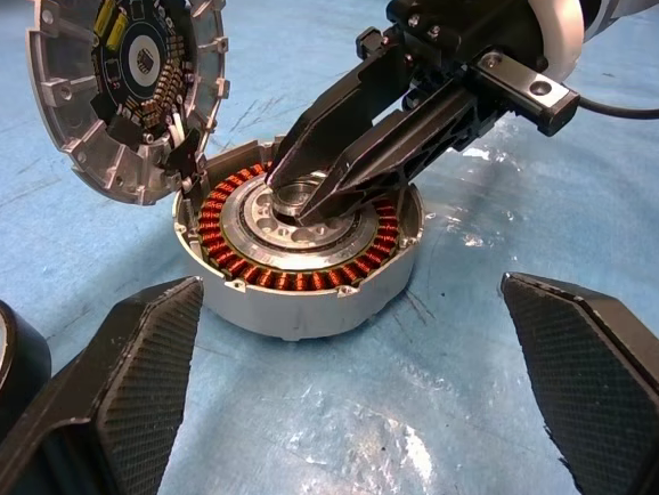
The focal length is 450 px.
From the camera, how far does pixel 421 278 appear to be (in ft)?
0.639

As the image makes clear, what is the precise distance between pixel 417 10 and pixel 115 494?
6.43 inches

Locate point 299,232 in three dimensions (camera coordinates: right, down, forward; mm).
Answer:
(-11, -6, 167)

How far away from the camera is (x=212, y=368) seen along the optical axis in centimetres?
15.6

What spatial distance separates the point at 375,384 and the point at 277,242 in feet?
0.199

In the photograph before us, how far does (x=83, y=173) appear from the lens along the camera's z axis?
0.128 meters

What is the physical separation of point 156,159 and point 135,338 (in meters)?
0.105

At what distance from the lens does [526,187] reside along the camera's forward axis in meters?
0.256

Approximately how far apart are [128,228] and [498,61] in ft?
0.544

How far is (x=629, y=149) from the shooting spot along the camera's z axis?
0.965 feet

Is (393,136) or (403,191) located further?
(403,191)

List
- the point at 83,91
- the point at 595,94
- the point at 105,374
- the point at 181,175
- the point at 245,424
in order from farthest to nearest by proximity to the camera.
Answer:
the point at 595,94, the point at 181,175, the point at 245,424, the point at 83,91, the point at 105,374

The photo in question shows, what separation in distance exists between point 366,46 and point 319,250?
0.289 ft

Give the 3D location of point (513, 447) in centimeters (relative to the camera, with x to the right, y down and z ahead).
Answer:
(5.9, 6.4, 14.5)

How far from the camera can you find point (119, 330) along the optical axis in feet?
0.237

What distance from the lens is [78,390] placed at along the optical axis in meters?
0.062

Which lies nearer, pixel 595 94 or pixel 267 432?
pixel 267 432

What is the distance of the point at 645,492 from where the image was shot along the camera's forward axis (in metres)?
0.064

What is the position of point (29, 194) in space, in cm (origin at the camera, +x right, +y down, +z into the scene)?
(-14.6, -2.6, 21.3)

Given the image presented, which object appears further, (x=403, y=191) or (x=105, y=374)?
(x=403, y=191)

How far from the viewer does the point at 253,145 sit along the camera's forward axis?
20.1cm

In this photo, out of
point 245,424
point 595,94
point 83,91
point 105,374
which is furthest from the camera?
point 595,94

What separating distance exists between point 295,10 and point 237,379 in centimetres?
40.0
